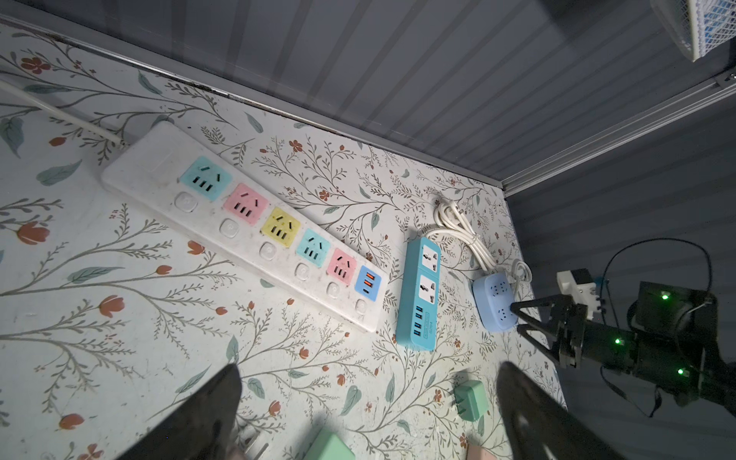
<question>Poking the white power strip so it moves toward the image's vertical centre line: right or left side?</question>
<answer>Left.</answer>
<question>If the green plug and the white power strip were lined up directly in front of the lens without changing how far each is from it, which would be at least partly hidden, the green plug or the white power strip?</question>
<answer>The green plug.</answer>
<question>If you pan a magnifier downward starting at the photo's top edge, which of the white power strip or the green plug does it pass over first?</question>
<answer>The white power strip.</answer>
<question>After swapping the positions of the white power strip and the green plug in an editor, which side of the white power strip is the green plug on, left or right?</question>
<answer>Left.</answer>
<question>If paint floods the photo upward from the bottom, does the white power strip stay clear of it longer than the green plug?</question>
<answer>Yes.</answer>
